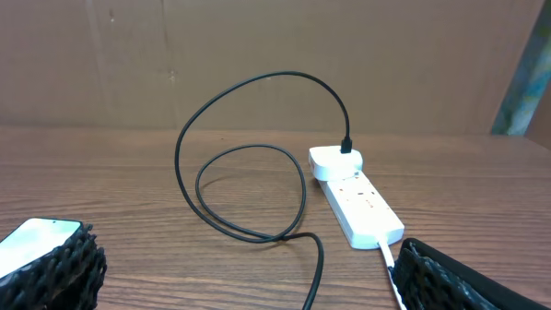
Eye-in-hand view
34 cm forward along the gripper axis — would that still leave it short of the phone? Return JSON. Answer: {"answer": false}
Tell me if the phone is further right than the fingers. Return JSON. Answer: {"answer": false}
